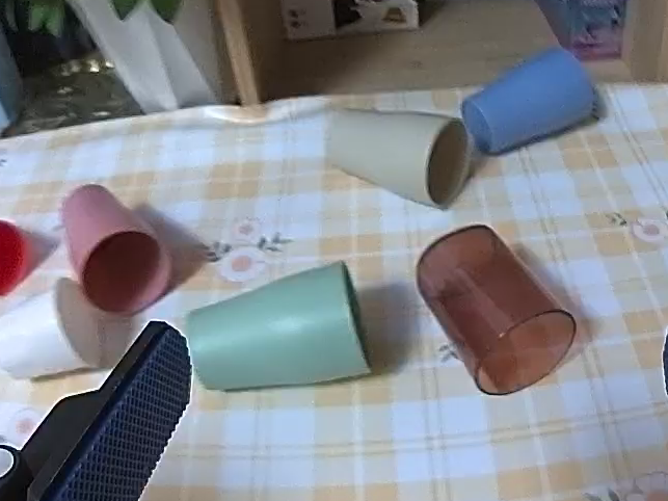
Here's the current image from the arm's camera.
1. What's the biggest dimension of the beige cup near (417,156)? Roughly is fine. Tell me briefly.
That's around 5 in.
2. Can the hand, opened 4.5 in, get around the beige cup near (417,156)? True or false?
True.
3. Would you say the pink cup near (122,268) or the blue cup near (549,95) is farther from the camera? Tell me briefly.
The farther one is the blue cup.
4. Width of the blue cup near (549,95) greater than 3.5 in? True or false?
False.
